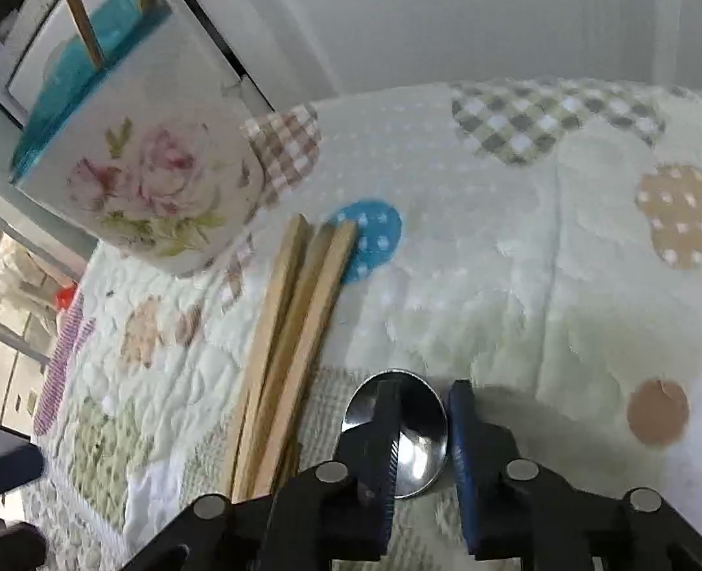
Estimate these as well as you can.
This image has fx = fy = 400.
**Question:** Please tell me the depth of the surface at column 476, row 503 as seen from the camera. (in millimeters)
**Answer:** Depth: 68 millimeters.

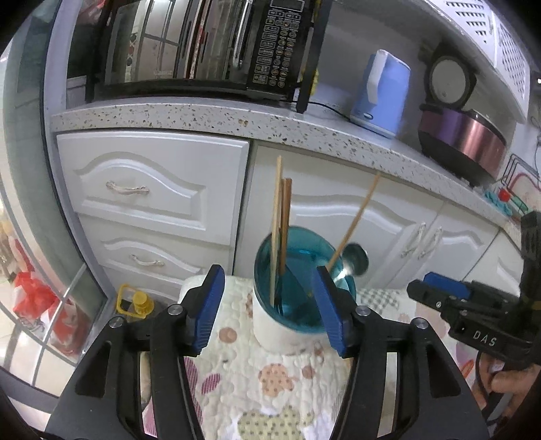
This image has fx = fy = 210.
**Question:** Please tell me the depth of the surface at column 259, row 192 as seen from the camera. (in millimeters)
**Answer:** Depth: 357 millimeters.

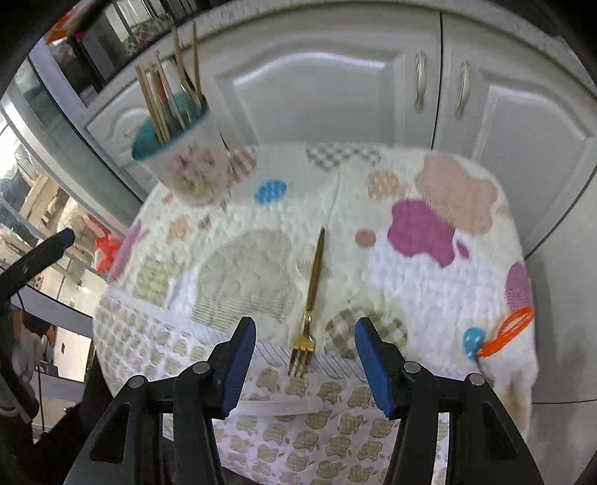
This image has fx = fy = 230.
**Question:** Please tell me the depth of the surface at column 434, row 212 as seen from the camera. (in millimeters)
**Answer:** Depth: 214 millimeters.

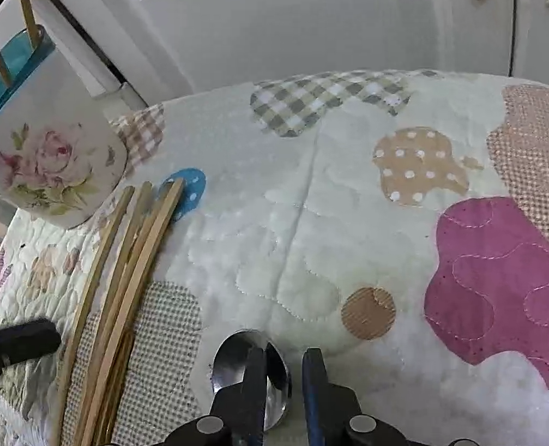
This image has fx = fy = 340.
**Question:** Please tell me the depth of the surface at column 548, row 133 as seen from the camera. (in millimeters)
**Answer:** Depth: 133 millimeters.

